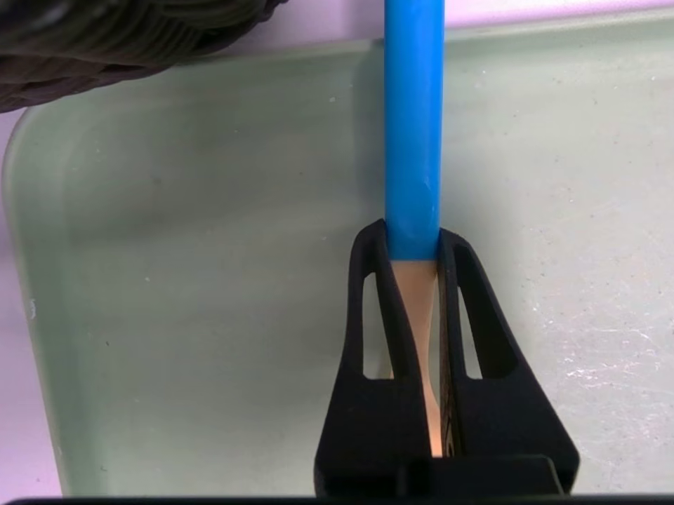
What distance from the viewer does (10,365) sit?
0.520ft

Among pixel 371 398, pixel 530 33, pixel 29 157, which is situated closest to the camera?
pixel 371 398

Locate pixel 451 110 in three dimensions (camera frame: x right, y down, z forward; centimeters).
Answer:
(3.3, -4.1, 12.7)

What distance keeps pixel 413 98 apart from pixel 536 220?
5.2 centimetres

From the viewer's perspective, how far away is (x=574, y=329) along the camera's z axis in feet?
0.43

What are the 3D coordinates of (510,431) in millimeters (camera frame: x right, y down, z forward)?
(28, 29, 70)

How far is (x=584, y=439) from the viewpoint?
0.13 m

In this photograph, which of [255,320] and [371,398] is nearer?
[371,398]

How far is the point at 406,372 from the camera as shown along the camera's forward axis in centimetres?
8.5

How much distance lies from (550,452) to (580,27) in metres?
0.11

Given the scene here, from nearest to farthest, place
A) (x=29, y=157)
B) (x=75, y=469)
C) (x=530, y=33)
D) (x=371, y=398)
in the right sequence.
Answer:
(x=371, y=398)
(x=530, y=33)
(x=29, y=157)
(x=75, y=469)

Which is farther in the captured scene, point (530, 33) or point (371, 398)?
point (530, 33)

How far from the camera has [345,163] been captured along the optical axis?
0.13 meters

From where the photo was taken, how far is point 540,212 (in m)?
0.13

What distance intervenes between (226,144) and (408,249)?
63 mm

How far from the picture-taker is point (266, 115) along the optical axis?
134 millimetres

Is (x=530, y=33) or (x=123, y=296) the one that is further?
(x=123, y=296)

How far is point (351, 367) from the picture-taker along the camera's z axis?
0.09 meters

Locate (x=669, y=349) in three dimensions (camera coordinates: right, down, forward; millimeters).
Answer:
(100, 29, 127)

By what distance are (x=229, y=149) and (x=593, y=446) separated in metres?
0.14

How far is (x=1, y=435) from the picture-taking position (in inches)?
6.39

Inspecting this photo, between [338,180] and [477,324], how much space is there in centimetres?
6.0
